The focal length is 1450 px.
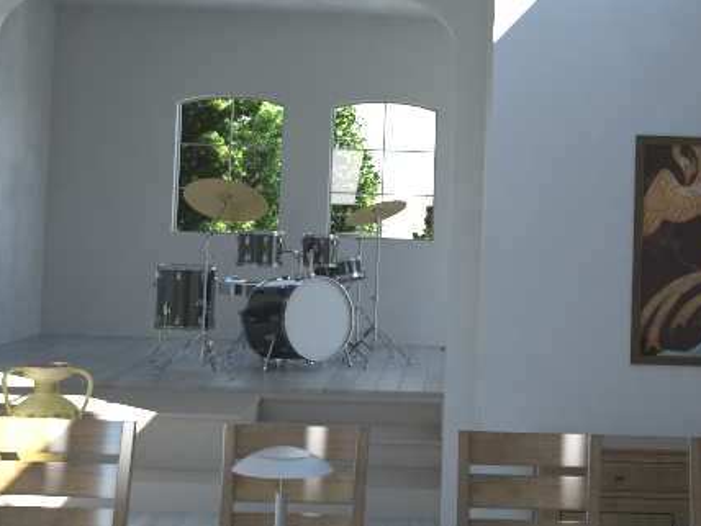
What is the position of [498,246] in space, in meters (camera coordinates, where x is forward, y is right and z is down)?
(6.64, 0.68, -0.07)

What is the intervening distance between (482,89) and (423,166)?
208 inches

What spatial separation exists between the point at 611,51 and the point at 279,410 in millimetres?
3997

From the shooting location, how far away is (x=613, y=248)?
661cm

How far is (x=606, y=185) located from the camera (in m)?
6.60

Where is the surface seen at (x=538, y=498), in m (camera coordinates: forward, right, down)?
(4.71, 0.60, 0.75)

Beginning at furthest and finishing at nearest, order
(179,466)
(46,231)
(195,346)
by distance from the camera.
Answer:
(46,231)
(195,346)
(179,466)

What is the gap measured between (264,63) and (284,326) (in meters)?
3.33

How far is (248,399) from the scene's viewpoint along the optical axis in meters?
9.49

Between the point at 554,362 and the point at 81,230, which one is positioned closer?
the point at 554,362

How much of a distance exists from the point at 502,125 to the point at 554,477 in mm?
2324

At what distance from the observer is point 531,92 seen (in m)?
6.61

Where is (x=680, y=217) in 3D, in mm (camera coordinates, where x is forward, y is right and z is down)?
(6579, 1513, -205)

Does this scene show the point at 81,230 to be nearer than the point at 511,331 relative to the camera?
No

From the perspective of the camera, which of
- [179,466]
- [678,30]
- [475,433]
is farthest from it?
[179,466]

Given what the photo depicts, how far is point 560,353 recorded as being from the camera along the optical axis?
664 cm

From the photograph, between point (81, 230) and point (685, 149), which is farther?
point (81, 230)

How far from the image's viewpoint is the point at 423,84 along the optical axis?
1304 cm

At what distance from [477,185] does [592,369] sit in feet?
5.29

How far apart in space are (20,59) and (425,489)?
5876mm

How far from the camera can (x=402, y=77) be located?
42.8 feet

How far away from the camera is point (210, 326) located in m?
11.0

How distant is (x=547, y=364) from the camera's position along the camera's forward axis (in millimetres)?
6646
